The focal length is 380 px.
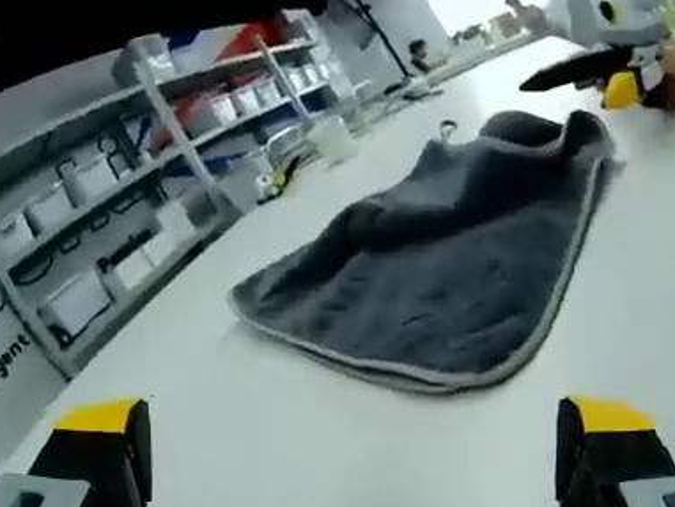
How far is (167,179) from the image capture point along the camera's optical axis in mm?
2841

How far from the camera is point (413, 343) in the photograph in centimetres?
21.5

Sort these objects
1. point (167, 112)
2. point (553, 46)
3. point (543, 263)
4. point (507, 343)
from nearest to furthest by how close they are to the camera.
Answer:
point (507, 343) → point (543, 263) → point (553, 46) → point (167, 112)

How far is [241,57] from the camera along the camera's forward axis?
311.0 centimetres

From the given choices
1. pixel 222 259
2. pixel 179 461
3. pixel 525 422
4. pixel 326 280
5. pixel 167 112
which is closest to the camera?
pixel 525 422

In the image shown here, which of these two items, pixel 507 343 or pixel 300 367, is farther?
pixel 300 367

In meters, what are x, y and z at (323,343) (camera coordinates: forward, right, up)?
(0.272, -0.011, -0.066)

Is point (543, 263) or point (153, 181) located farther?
point (153, 181)

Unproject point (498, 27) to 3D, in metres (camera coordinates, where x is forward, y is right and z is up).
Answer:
(3.046, 1.615, 2.271)

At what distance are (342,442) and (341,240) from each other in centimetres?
20.3

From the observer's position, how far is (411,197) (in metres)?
0.344

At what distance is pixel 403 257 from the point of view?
1.044 feet

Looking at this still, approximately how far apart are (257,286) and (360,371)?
0.214m

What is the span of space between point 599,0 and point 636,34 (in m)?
0.056

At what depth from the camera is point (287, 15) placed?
14.378ft

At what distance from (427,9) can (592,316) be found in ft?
20.821

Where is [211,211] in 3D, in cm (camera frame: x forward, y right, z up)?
(278.9, -97.4, 31.6)

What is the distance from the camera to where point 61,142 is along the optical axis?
1974 millimetres

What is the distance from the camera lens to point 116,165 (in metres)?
2.542

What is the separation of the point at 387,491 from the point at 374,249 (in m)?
0.227

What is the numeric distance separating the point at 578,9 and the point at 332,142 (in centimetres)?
95.0

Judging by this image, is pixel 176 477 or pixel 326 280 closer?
pixel 176 477

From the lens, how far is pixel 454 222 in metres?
0.298
